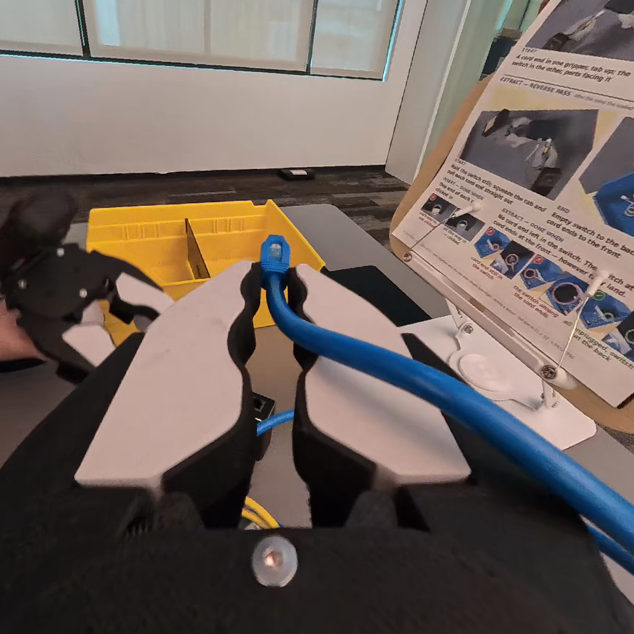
**Question:** Between the instruction sheet seen at (595, 175) and the yellow divided bin seen at (167, 241), what's the distance? Reply in plain English.
**Answer:** It's about 53.6 centimetres.

**Question:** At what distance from the camera does the spot at (553, 142) appear? Reply in plain English.
**Answer:** 37.7 centimetres or so.

**Question:** What's the 3D distance the spot at (517, 457) to the spot at (47, 363)? Reply in plain English.
**Answer:** About 50.4 centimetres apart.

**Question:** Taking depth into account, what's the distance between the spot at (626, 172) and the spot at (66, 325)? Reply in plain English.
**Answer:** I get 46.4 centimetres.

**Question:** Which is more close to camera, the instruction sheet seen at (595, 175) or the yellow divided bin seen at (167, 241)? Reply in plain English.
**Answer:** The instruction sheet.

**Question:** What's the distance to the spot at (47, 363) from the camera position? Reply in plain English.
**Answer:** Roughly 43.0 centimetres from the viewpoint.

**Question:** the depth at the spot at (117, 460)? Reply in plain English.
**Answer:** The camera is 6.6 centimetres from the spot at (117, 460).

**Question:** Ranking the spot at (517, 457) and the spot at (617, 371) by distance from the camera, which comes out farther? Reply in plain English.
**Answer:** I'd go with the spot at (617, 371).

